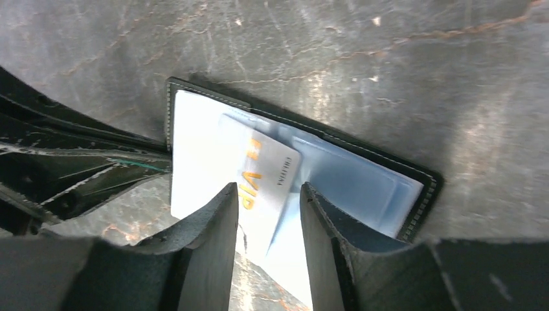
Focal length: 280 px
Input: To get my fingers lined up with the whitish card printed VIP at (x=265, y=174), which way and how far do I move sideways? [inches]
Output: left 0.1 inches
Input: How far in front of the tool tip does the whitish card printed VIP at (x=265, y=174) sit along the gripper's pointing direction, ignoring sideways offset? [inches]
Output: 0.4 inches
